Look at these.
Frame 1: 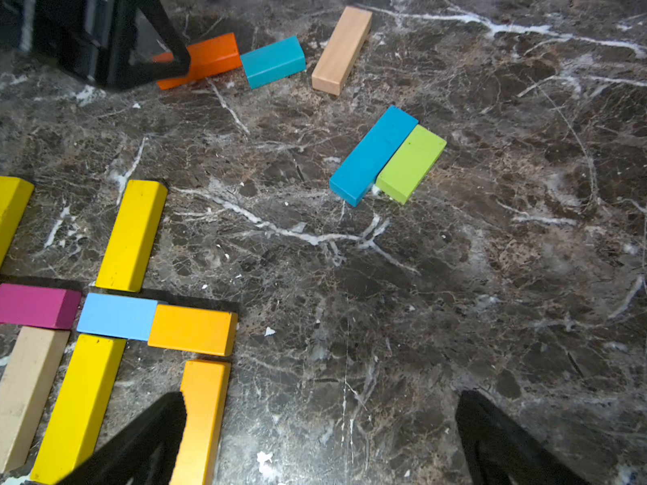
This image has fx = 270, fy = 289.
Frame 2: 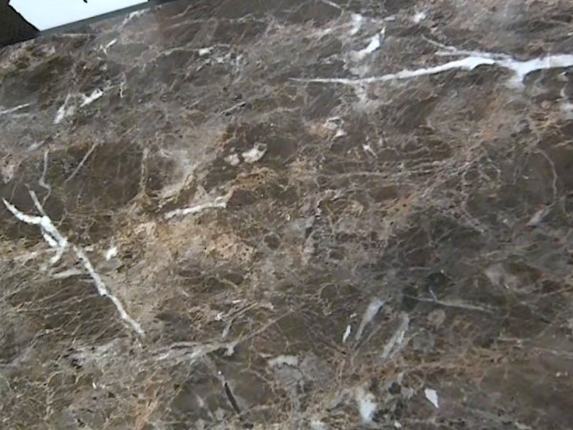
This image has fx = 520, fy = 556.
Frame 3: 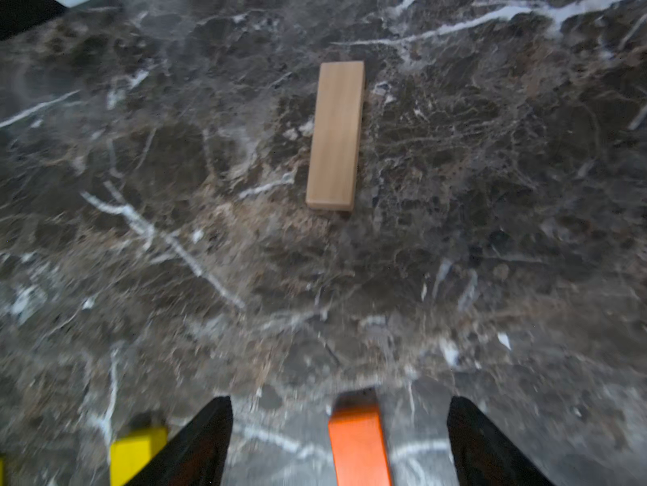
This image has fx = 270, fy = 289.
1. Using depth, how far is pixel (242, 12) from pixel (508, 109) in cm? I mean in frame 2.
I get 21.6 centimeters.
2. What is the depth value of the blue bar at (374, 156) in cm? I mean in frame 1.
Roughly 23.6 centimeters.
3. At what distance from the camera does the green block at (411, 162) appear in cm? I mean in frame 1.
Close to 23.3 centimeters.
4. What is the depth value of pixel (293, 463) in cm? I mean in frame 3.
Roughly 16.5 centimeters.
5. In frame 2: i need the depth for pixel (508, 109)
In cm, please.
Its depth is about 31.0 centimeters.
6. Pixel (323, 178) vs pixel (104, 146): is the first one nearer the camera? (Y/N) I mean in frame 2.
Y
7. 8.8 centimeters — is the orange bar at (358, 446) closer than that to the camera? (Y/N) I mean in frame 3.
N
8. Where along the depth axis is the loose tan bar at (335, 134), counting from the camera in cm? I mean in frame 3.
It's 17.6 centimeters away.
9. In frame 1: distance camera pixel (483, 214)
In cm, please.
That's 23.1 centimeters.
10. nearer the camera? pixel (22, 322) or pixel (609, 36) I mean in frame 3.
Pixel (609, 36) is nearer the lens.
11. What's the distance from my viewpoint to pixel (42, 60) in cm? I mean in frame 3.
That's 26.8 centimeters.
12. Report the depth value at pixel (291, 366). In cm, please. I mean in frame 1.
20.1 centimeters or so.
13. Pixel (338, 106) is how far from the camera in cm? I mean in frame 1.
Depth: 27.1 centimeters.
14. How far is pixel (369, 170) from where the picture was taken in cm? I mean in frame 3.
Estimated at 18.2 centimeters.
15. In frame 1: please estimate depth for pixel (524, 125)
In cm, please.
Looks like 25.4 centimeters.
